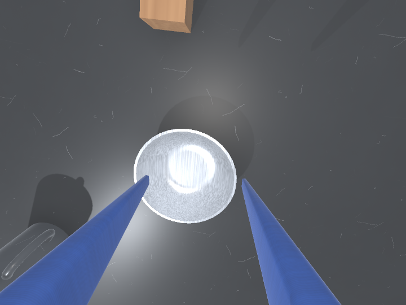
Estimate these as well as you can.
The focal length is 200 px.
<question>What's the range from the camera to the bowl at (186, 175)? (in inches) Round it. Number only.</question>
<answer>11</answer>
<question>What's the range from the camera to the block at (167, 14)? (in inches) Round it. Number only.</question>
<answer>7</answer>
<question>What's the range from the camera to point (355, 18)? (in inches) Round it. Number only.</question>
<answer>8</answer>
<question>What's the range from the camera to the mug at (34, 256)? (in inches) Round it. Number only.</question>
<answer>11</answer>
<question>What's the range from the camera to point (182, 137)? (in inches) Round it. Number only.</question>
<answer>10</answer>
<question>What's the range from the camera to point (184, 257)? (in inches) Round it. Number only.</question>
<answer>13</answer>
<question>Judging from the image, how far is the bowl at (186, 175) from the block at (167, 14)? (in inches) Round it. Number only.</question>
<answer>7</answer>
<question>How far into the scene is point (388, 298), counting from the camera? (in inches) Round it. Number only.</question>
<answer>12</answer>
